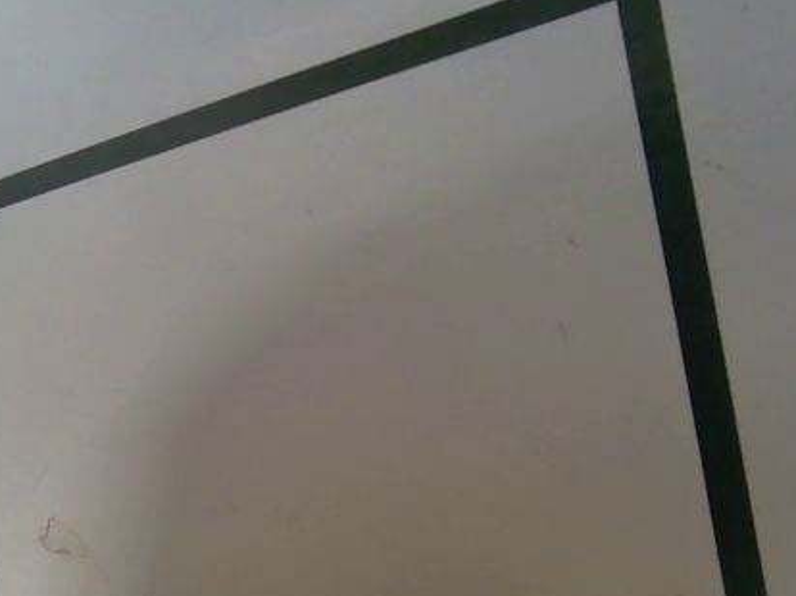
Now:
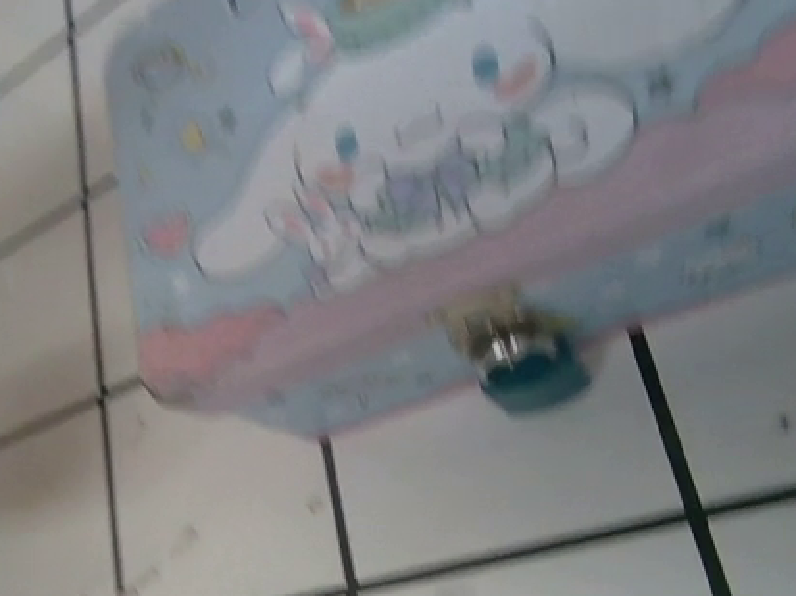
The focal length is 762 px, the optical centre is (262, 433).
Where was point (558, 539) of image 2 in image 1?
[319, 68]
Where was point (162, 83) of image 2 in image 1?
out of view
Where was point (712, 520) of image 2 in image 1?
out of view
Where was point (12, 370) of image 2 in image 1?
out of view
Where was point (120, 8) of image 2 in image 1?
out of view
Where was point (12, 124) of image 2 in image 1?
out of view
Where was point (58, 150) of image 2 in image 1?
out of view
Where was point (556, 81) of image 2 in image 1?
out of view
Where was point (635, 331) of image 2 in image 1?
out of view
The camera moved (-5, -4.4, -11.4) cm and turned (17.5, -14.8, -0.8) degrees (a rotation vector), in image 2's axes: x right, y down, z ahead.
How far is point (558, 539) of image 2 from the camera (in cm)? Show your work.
Match in image 1: (319, 68)
Lens distortion: small
Corrected for the turn = (319, 68) rotated by (-17.5, 14.8, 0.8) degrees = (515, 316)
Parallax in y = 316 - 539 = -223 px
Pixels from centre = 316 - 433 = -117 px
Depth = (focal length × move down - pixels from centre × move ahead) / parallax = (762 × (-4.4) - (-117) × (-11.4)) / (-223) = (-3352.8 - 1333.8) / (-223) = -4686.6 / (-223) = 21.0 cm
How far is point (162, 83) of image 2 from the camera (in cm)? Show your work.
Match in image 1: out of view, so can't triangulate
Depth ≈ 22.1 cm
